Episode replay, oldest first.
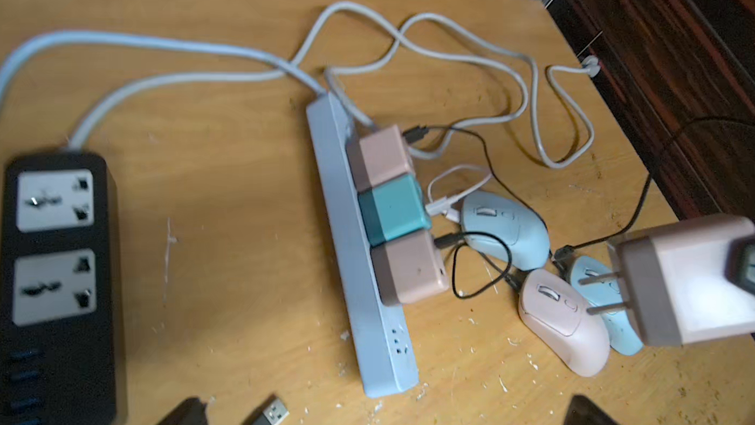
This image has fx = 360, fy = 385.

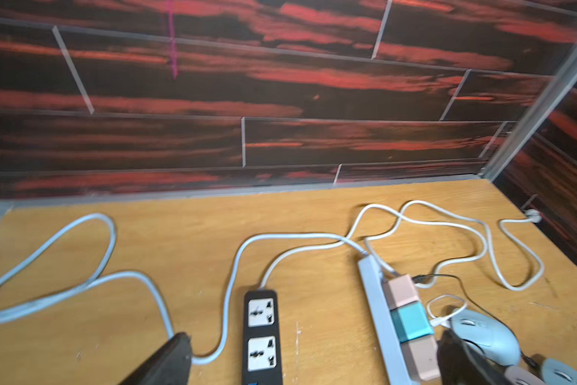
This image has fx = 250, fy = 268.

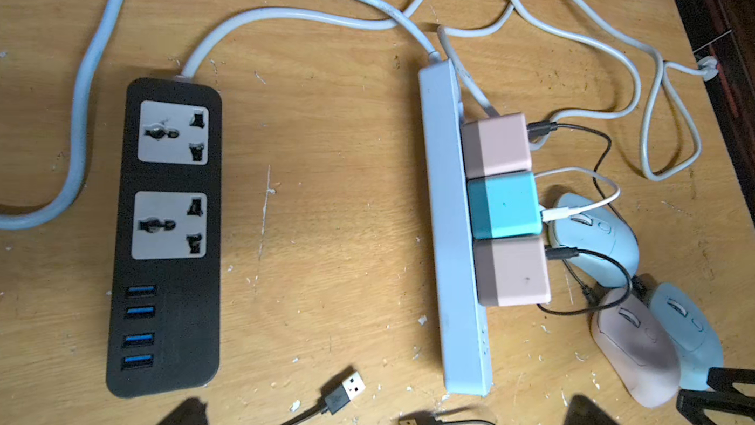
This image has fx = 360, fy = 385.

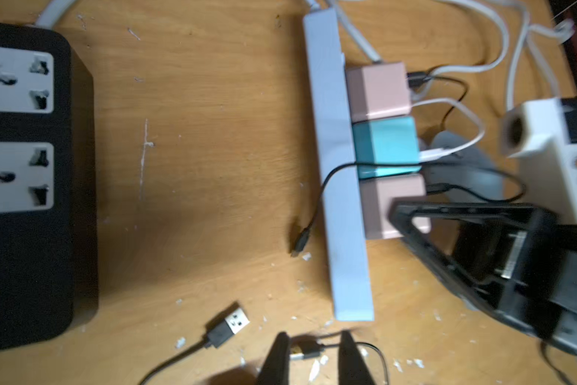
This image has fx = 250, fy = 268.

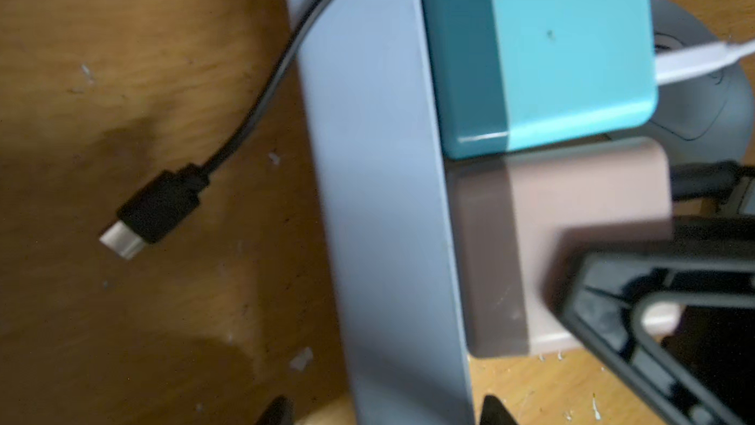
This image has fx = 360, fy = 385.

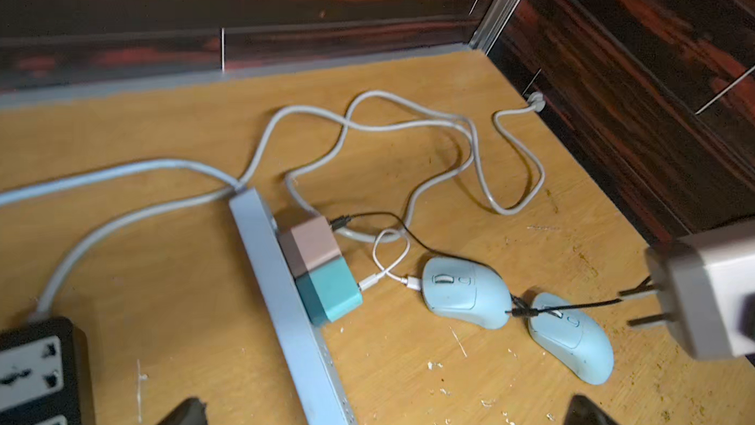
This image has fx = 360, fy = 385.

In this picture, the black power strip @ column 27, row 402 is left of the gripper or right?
left
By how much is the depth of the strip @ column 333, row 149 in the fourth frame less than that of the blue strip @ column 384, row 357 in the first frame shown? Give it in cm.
5.6cm
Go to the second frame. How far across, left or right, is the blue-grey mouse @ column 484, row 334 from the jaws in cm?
right: 26.4cm
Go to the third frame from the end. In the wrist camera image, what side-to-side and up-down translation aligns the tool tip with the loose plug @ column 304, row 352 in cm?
left: 0.3cm, down: 9.5cm
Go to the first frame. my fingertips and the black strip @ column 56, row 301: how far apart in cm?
19.7cm
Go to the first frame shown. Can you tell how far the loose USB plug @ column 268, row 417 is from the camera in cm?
23.3cm
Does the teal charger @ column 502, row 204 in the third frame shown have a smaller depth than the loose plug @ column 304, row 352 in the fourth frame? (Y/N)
N
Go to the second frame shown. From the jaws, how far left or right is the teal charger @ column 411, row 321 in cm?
right: 13.7cm
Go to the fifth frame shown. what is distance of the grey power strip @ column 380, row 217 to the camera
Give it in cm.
7.2cm
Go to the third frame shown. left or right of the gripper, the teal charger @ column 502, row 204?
right
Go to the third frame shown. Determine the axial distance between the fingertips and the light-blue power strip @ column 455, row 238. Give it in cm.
14.7cm
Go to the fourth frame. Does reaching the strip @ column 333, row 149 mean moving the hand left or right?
right
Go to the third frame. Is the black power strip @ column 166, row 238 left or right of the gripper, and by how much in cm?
left: 10.8cm
